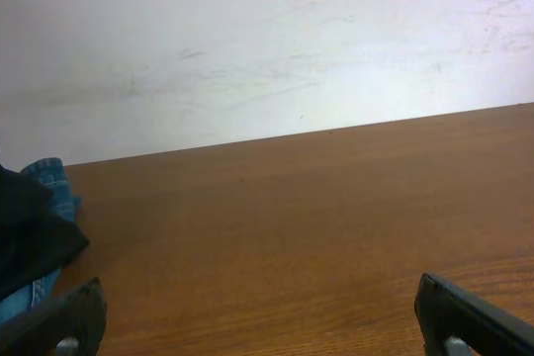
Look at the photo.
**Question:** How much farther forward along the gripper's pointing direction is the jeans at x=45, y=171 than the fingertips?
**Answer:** 12.2 inches

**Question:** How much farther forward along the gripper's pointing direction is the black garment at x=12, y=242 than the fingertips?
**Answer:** 5.9 inches

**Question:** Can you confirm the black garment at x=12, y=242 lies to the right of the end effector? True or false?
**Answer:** False

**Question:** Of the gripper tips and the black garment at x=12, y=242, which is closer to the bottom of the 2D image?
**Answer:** The gripper tips

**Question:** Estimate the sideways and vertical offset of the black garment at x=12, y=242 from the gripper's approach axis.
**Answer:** Left 8.4 inches / down 3.8 inches

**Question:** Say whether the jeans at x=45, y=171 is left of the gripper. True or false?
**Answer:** True

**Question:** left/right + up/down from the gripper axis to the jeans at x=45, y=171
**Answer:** Left 11.3 inches / down 4.1 inches

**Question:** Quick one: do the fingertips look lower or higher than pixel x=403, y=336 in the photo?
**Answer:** Higher

